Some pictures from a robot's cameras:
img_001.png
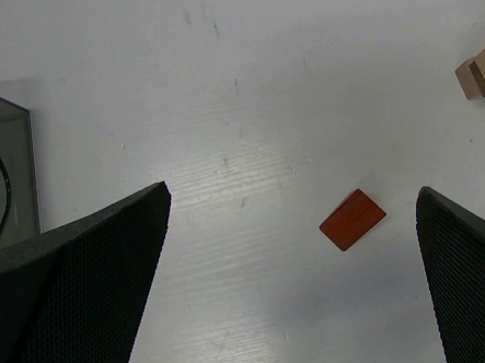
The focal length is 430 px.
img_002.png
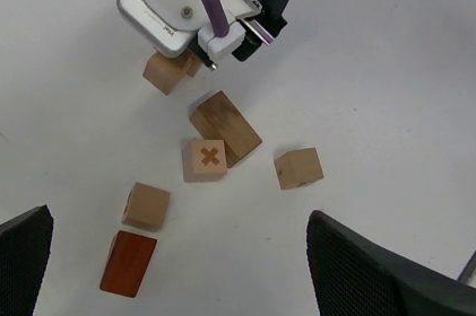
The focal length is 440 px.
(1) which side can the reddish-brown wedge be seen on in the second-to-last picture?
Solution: Right
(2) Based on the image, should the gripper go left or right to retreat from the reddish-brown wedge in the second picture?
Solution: Right
